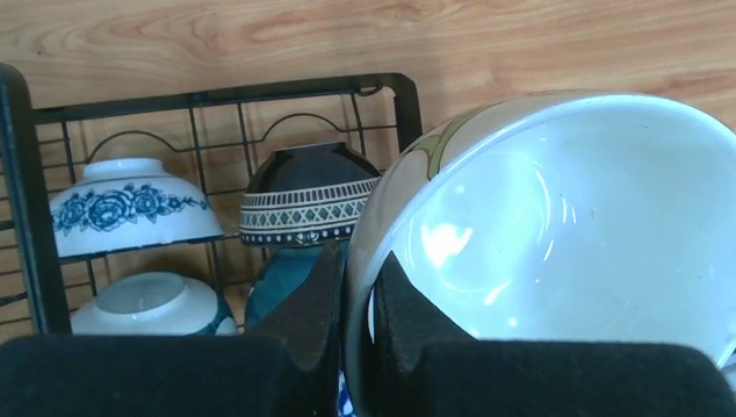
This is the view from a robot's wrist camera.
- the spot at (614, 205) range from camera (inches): 6.3
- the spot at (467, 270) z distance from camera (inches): 6.8
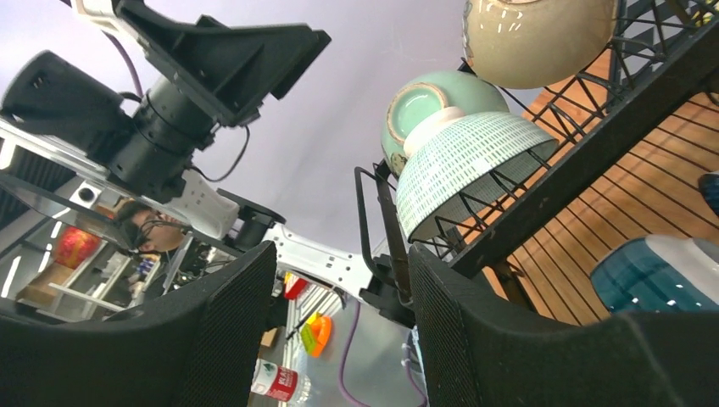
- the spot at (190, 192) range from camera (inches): 17.5
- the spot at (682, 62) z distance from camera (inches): 6.1
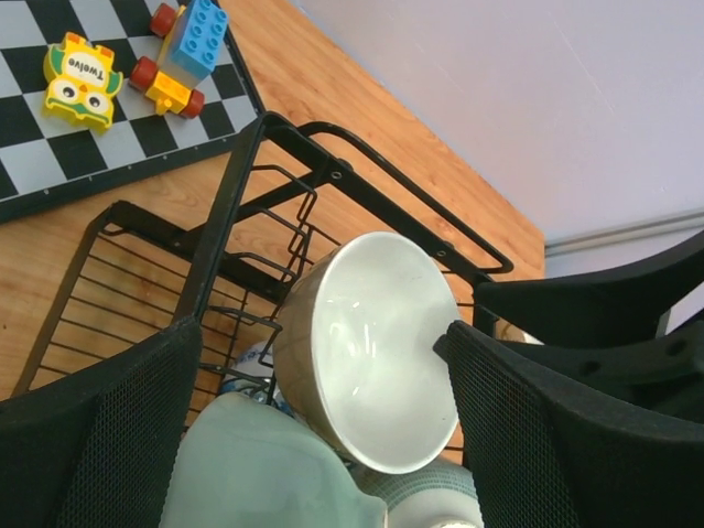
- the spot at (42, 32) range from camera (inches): 14.3
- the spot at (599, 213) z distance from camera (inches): 37.4
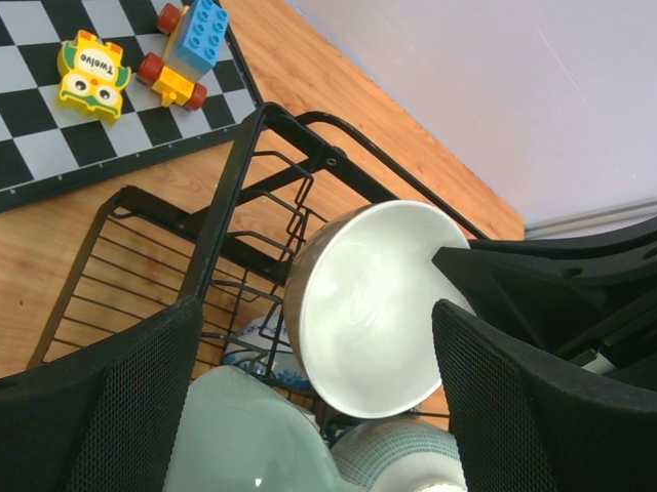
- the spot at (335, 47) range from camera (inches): 26.3
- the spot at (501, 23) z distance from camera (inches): 23.5
